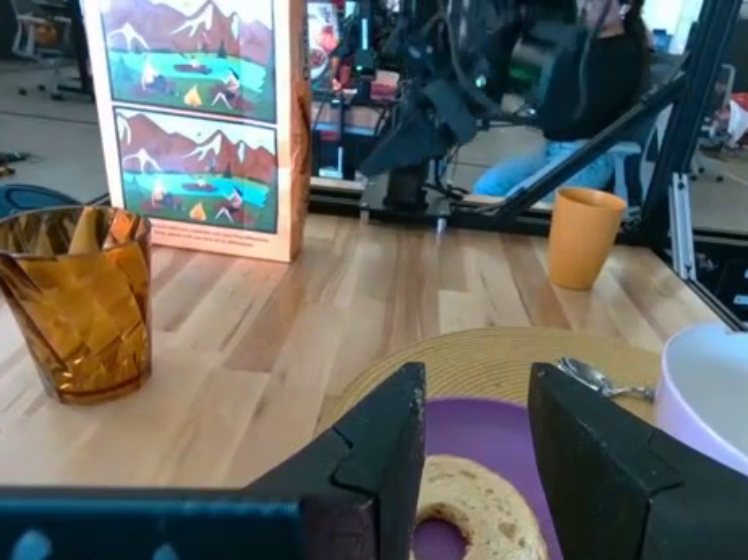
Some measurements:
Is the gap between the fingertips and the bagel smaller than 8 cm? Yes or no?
no

